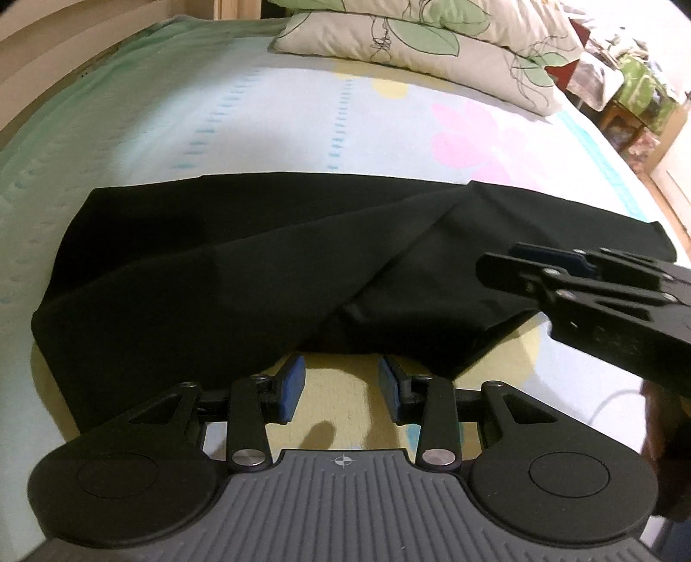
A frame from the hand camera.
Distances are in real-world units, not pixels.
Checking: how far is the spot at pixel (409, 346) from the spot at pixel (460, 119)?
0.400 m
Okay, how far behind the spot at pixel (409, 346) does the spot at pixel (502, 42) sit?
0.230 m
What's farther from the viewpoint: the spot at pixel (376, 346) or the spot at pixel (182, 412)?
the spot at pixel (376, 346)
Please report the distance between the lens and the spot at pixel (460, 119).
0.422 m
How far away from the viewer does the spot at pixel (356, 542) sit?
0.041 m
